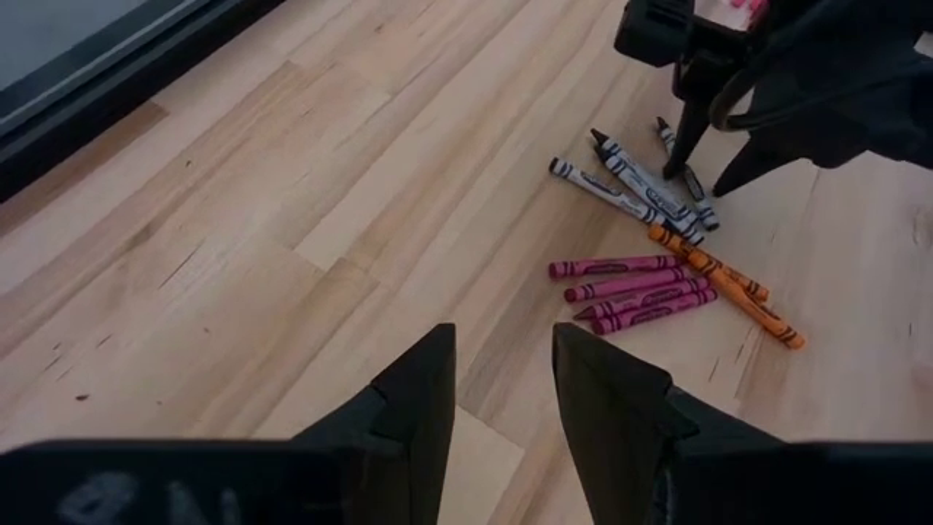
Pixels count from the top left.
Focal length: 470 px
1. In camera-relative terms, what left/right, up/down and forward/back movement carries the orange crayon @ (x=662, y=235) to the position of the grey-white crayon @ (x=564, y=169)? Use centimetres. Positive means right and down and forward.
(-5.9, -4.3, +1.0)
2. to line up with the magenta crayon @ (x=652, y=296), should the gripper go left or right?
right
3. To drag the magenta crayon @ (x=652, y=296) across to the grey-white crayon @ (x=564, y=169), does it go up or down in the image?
up
